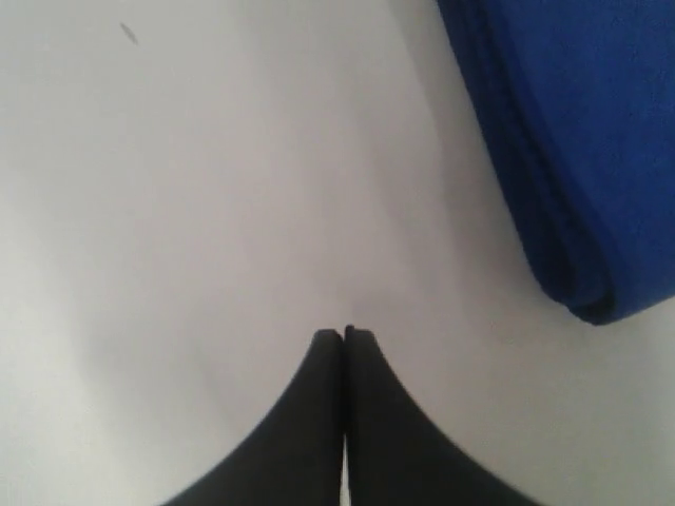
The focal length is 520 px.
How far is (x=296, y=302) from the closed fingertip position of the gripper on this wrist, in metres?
0.041

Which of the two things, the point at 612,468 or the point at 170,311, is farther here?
the point at 612,468

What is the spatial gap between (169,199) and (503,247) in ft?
0.348

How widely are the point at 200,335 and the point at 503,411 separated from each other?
0.099m

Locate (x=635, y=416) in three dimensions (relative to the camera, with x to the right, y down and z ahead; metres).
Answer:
(0.101, 0.063, 0.177)

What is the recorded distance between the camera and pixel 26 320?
0.469 ft

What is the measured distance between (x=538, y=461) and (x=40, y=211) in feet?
0.556

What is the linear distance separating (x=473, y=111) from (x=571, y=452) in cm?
11.7

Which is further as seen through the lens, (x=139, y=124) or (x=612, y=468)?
(x=612, y=468)

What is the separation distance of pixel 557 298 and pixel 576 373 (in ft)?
0.101

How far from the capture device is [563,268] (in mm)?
158

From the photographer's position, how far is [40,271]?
14.4 centimetres

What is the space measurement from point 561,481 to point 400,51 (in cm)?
14.9

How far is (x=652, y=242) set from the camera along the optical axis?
156 mm

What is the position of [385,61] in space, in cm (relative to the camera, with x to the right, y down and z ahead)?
(1.6, -5.3, 16.4)

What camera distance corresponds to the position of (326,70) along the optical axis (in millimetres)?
160

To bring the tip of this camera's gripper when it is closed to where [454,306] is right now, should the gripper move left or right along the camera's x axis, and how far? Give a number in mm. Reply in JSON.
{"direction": "right", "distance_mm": 36}

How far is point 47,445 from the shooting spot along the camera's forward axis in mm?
144

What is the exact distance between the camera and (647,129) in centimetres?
16.2

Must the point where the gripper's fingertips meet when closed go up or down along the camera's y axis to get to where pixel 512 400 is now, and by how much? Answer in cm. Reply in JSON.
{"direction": "down", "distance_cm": 2.3}

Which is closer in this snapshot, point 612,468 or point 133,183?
point 133,183

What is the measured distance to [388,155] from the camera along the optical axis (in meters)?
0.164

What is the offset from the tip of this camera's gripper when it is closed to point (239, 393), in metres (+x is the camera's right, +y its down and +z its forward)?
(-0.030, 0.017, 0.034)

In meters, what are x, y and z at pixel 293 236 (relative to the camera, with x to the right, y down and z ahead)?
(-0.013, 0.002, 0.158)

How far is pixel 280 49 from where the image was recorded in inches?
6.21
